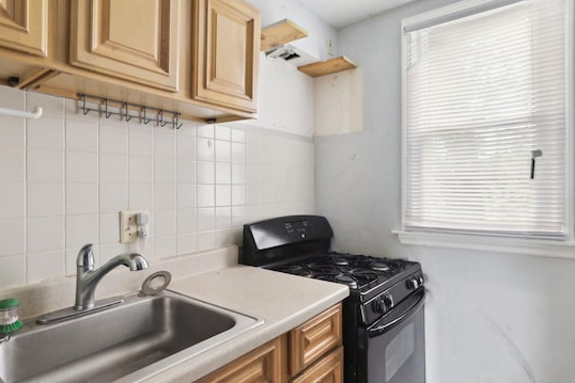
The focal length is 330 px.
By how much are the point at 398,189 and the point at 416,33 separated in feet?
3.01

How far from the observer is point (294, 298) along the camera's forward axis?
4.01 ft

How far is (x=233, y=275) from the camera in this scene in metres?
1.50

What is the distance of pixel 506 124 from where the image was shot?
173cm

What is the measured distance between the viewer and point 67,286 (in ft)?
3.46

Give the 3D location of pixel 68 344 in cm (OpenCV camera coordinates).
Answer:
(-68, 48, 97)

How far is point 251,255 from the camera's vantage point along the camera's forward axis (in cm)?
167

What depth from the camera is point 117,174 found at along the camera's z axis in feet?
4.03

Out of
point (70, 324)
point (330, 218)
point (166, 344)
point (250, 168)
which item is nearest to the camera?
point (70, 324)

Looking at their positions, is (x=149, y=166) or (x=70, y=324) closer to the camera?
(x=70, y=324)

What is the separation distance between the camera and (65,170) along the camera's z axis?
109 centimetres

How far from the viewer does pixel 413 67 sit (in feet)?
6.55

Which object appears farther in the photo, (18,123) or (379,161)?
(379,161)

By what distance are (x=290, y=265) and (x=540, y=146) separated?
1.36m

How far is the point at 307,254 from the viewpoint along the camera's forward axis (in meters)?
2.03

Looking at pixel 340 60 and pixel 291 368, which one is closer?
pixel 291 368

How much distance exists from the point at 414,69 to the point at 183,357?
1935 mm

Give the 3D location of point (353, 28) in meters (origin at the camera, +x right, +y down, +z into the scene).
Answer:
(0.44, -1.09, 2.26)

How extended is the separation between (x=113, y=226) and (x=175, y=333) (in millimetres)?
468

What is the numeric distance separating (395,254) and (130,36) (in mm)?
1769

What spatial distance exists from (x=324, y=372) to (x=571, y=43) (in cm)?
182

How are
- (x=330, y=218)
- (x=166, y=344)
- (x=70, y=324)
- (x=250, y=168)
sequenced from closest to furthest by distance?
(x=70, y=324)
(x=166, y=344)
(x=250, y=168)
(x=330, y=218)

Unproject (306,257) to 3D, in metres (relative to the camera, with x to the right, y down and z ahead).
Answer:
(0.11, 0.41, 2.01)
